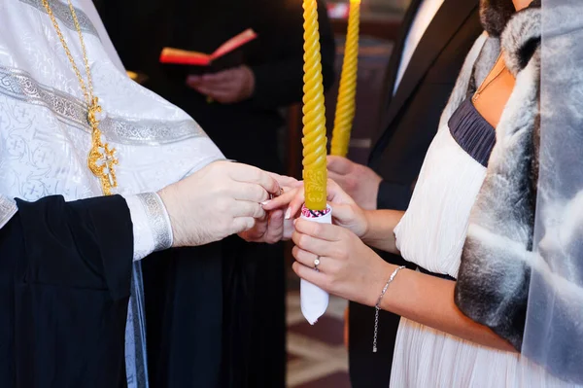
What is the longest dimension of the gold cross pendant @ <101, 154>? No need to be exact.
approximately 0.1 meters
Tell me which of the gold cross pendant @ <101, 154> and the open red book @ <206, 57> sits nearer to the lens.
the gold cross pendant
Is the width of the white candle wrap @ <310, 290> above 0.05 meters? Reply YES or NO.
NO
